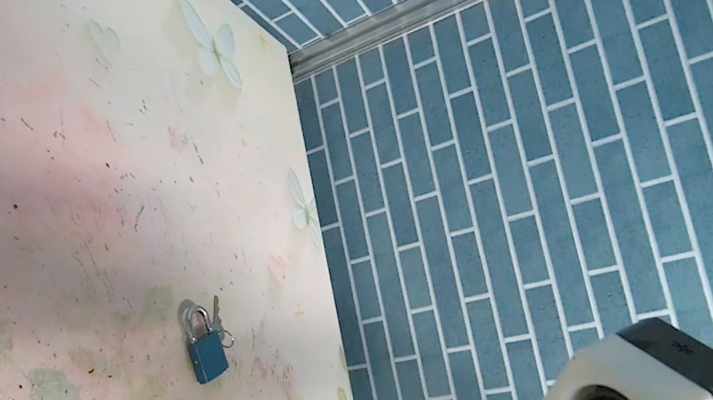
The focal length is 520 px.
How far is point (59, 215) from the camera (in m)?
0.372
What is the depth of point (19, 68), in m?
0.368
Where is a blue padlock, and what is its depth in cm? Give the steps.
Location: (212, 341)
Opposite edges: (199, 306), (220, 374)
Size in pixels = √((220 - 199)² + (374 - 306)²) = 71 px
True size ≈ 6.2 cm
Depth = focal length × true size / size in pixels = 520 × 6.2 / 71 = 45.4 cm
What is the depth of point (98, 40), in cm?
44.7
